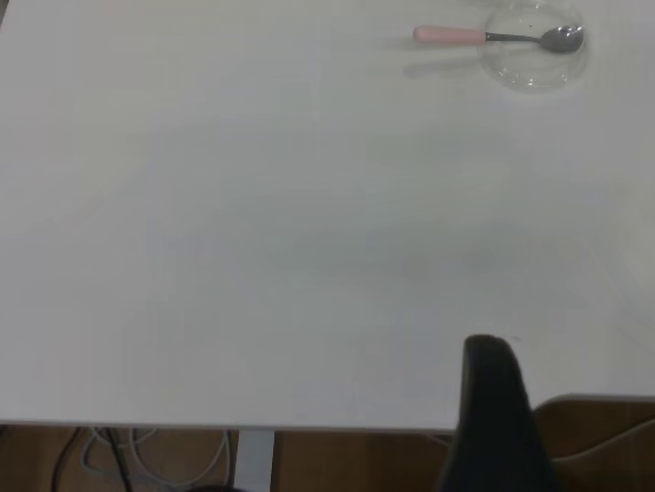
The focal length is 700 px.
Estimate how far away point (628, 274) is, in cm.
49.3
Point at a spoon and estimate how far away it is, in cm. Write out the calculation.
Location: (562, 39)
Edges: (414, 39), (582, 39)
Apparent size = 582 - 414 = 168 px
True size: about 14.1 cm
Depth = focal length * true size / apparent size = 700 * 14.1 / 168 = 58.8 cm
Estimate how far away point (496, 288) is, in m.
0.488
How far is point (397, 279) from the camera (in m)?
0.491
